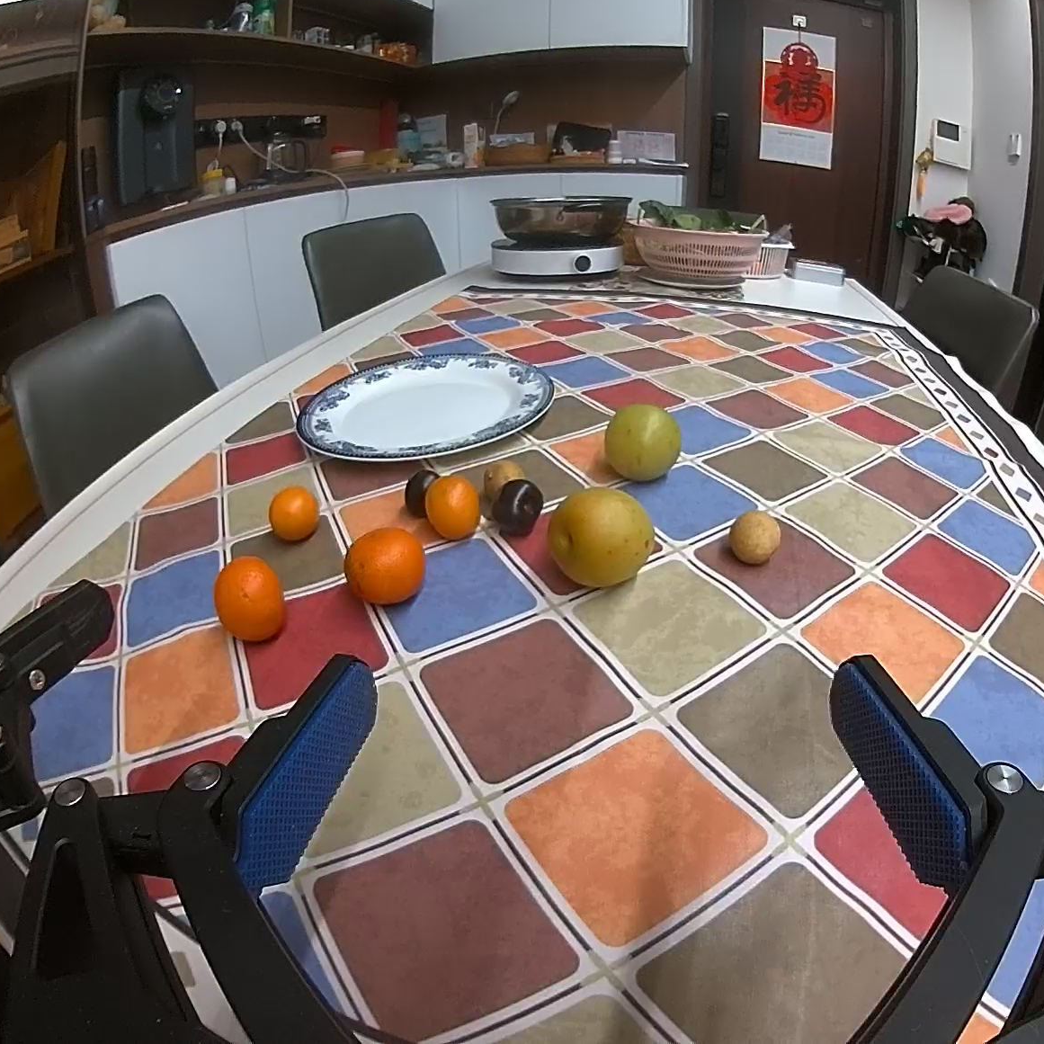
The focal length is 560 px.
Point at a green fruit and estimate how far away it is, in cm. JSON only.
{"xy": [602, 534], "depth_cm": 24.8}
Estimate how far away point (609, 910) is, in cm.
13.9
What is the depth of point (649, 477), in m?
0.344
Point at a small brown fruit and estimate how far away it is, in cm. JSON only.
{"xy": [756, 530], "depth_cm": 27.9}
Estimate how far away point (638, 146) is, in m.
1.961
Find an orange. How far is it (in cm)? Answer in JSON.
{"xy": [381, 563], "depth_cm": 24.0}
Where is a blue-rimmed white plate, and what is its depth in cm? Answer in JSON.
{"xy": [416, 408], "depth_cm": 45.0}
